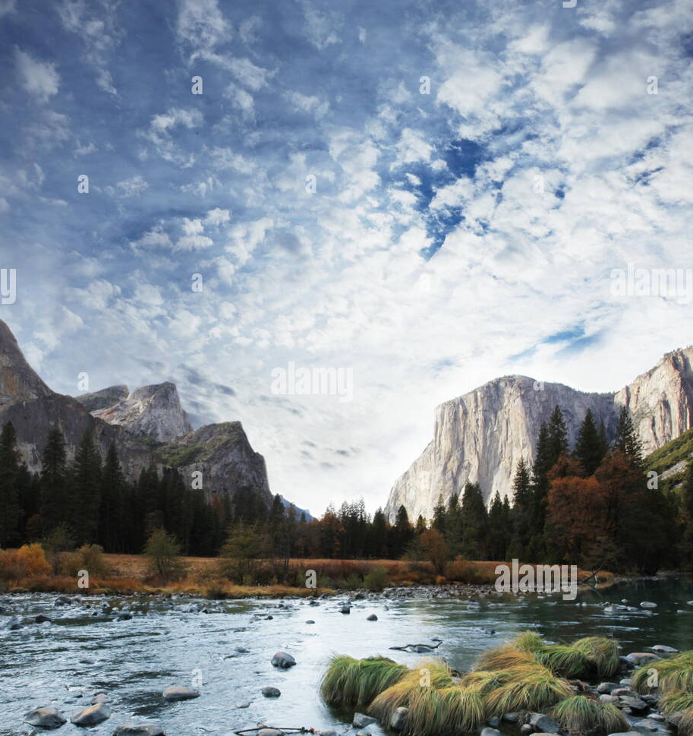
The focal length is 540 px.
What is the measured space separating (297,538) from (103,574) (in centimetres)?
3293

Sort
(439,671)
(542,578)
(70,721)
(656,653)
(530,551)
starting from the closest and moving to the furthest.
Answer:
(70,721)
(439,671)
(656,653)
(542,578)
(530,551)

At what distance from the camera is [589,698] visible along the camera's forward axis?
433 inches

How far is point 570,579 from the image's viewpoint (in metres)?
59.4

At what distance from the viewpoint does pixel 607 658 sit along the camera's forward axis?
15384 millimetres

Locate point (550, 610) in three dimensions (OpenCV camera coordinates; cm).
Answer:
(1222, 1476, 3195)

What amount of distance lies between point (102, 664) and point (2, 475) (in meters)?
73.5

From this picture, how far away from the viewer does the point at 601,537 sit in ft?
201

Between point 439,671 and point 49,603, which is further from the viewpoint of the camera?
point 49,603

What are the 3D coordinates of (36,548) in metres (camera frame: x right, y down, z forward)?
(-27.67, 16.19, 44.78)

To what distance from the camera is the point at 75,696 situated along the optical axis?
37.6 feet

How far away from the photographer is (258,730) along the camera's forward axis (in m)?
9.45

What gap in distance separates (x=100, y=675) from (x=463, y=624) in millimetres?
17841

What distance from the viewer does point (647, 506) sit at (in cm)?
6768

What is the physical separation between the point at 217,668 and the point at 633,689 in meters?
11.2

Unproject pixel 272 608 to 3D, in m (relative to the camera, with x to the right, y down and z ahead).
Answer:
(-4.87, 15.72, 33.15)

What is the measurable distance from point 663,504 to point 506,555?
21972 millimetres

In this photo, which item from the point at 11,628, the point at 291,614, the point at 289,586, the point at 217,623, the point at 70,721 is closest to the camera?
the point at 70,721

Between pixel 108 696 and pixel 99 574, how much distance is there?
3751 centimetres

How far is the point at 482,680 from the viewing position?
11945 mm

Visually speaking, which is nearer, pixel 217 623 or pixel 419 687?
pixel 419 687

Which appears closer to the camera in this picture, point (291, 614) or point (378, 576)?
point (291, 614)

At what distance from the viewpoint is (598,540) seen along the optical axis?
61989 mm
